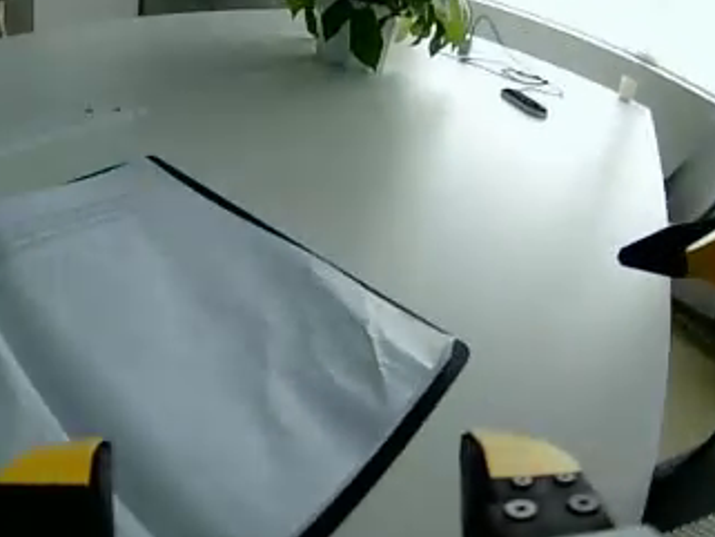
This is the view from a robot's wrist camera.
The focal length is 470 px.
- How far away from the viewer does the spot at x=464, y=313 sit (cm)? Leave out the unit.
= 31.3
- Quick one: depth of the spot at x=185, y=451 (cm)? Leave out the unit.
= 17.9
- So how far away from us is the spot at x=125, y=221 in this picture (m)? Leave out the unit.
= 0.295
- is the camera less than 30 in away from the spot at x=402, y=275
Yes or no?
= yes
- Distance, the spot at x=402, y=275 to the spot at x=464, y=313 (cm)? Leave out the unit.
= 5.2
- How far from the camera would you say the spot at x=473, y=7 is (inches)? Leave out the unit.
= 80.2
